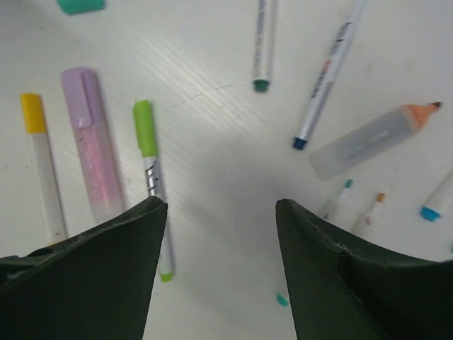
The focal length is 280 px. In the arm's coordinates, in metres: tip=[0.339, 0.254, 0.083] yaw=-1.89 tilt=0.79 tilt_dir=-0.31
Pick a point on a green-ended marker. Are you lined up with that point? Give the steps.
Green-ended marker: at (142, 110)
Going straight down, the gripper lands at: (222, 184)
Gap right in the image: about -0.059 m
Gap up in the image: about 0.055 m
Image right, in the arm's axes = (cos(yaw), sin(yaw)) = (cos(-1.89), sin(-1.89)) = (-0.314, -0.949)
Image up, in the arm's axes = (-sin(yaw), cos(yaw)) = (0.949, -0.314)
Move = gap right * image right + gap up * image up = -0.059 * (-0.314, -0.949) + 0.055 * (0.949, -0.314) = (0.071, 0.039) m
Goal = tip + move = (0.339, 0.254) + (0.071, 0.039) = (0.410, 0.293) m
Distance to move = sqrt(0.071^2 + 0.039^2) = 0.081 m
Lined up (within 0.02 m)? 0.081 >= 0.02, so no
